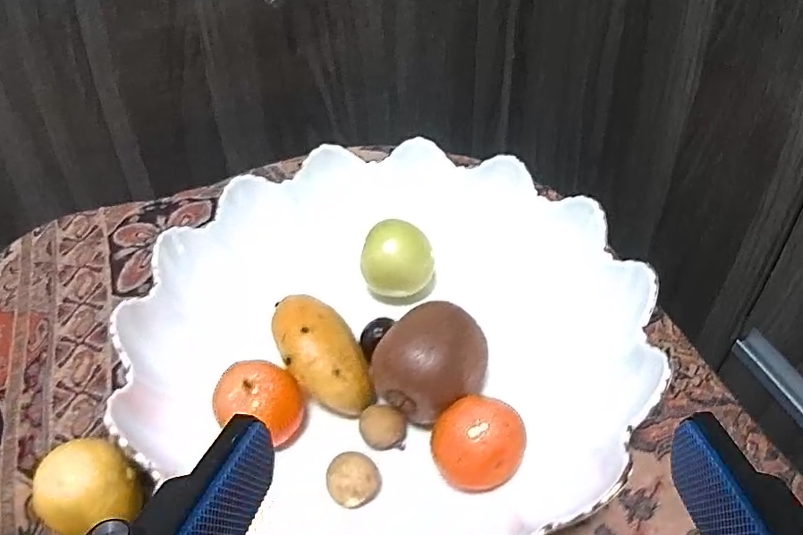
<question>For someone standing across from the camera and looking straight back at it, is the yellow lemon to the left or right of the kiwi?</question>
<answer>Right.</answer>
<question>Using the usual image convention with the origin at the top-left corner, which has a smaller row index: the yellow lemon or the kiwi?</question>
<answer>The kiwi.</answer>
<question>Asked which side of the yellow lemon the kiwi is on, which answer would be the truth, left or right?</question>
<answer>Right.</answer>
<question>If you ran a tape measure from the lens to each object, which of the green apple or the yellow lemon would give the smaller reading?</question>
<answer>The yellow lemon.</answer>
